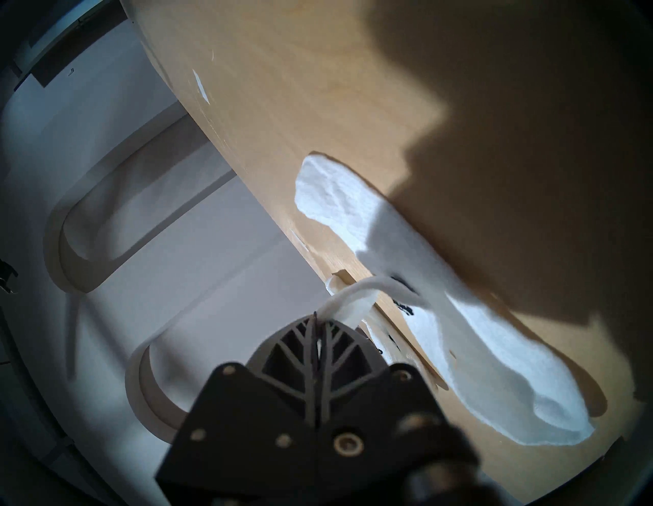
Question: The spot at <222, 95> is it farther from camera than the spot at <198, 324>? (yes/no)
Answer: No.

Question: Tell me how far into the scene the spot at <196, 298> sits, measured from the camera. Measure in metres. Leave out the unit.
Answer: 1.51

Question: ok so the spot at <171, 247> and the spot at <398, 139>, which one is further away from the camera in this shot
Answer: spot at <171, 247>

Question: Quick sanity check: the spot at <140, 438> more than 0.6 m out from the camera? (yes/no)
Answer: Yes.

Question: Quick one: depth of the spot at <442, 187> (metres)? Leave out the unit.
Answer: 0.07

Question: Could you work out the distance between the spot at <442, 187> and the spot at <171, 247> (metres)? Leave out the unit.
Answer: 1.77

